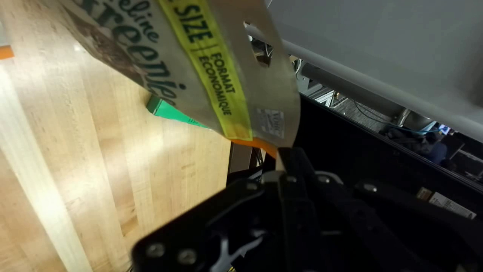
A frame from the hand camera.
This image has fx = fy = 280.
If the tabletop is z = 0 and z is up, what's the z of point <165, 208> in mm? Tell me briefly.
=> It's 0 millimeters up.
